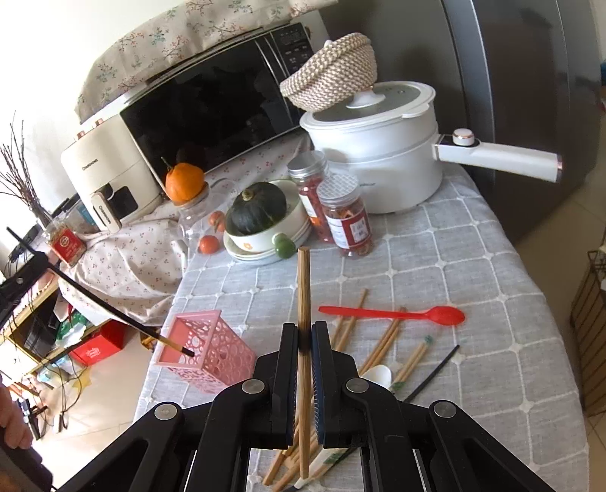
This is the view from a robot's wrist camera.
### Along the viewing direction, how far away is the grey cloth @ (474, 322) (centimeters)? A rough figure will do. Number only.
28

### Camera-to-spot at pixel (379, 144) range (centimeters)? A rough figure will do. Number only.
36

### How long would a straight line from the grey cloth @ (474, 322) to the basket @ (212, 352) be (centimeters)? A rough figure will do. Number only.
30

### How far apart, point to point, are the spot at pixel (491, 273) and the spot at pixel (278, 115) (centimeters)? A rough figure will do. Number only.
54

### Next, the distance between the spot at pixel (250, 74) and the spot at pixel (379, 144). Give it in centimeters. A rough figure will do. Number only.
36

